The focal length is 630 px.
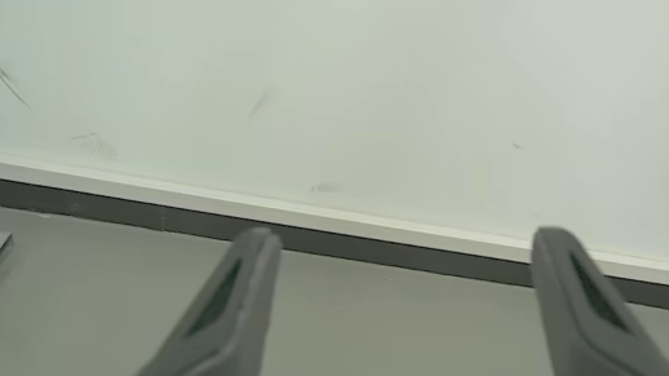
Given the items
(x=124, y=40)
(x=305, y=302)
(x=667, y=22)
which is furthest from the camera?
(x=305, y=302)

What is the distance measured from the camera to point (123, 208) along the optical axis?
30.51 inches

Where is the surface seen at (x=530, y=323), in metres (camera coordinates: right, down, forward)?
(0.236, 0.164, 0.742)

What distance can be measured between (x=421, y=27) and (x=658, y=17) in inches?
8.87

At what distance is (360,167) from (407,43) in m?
0.157

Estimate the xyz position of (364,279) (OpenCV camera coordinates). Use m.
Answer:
(0.039, 0.112, 0.771)

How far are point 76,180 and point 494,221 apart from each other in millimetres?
486

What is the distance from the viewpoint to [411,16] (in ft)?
1.986

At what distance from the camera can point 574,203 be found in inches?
28.12

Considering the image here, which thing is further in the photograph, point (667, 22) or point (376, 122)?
point (376, 122)

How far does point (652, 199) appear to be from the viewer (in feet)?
2.292

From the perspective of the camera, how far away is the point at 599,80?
622 millimetres

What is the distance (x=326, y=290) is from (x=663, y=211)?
407mm

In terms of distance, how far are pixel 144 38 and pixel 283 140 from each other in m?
0.173

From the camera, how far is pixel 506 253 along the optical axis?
755 millimetres

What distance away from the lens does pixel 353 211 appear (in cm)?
75.2

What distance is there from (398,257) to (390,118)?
0.196 meters

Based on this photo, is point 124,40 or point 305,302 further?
point 305,302

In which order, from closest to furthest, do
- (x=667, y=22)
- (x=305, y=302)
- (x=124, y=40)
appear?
(x=667, y=22) < (x=124, y=40) < (x=305, y=302)

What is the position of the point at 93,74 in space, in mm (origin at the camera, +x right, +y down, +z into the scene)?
(-248, -118, 680)

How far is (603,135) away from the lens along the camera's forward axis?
2.156ft

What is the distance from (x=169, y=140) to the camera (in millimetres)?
717

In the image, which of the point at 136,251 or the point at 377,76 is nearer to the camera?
the point at 377,76
